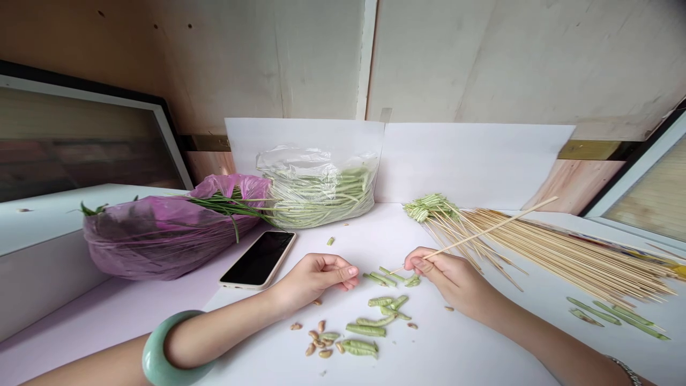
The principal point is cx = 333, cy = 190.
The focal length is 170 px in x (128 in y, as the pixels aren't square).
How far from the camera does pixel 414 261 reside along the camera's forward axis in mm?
212

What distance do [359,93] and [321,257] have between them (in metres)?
0.565

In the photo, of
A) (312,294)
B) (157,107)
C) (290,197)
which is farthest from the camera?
(157,107)

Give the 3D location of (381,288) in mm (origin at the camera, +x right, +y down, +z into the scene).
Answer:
(75, 204, 260)

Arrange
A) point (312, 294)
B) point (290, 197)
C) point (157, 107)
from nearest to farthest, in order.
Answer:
1. point (312, 294)
2. point (290, 197)
3. point (157, 107)

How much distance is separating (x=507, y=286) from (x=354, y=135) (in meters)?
0.556

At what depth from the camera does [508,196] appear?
0.587 m

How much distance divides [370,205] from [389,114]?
377mm

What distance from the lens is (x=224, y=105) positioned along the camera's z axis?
21.11 inches

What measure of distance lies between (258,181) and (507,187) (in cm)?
80.0

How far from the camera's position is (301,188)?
0.409m

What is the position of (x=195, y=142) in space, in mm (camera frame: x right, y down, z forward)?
(-516, -243, 628)

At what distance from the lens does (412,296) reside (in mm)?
249

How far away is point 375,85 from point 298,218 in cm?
54.1

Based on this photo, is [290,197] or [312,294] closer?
[312,294]

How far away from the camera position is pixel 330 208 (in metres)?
0.414

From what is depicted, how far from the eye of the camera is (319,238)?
0.392 m

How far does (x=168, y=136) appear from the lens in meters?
0.535

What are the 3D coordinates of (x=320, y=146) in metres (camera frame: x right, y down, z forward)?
(-0.039, -0.189, 0.538)

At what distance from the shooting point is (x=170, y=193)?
0.376 metres

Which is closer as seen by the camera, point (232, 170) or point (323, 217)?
point (323, 217)

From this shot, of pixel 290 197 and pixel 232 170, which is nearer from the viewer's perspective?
pixel 290 197

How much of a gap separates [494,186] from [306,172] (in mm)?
649
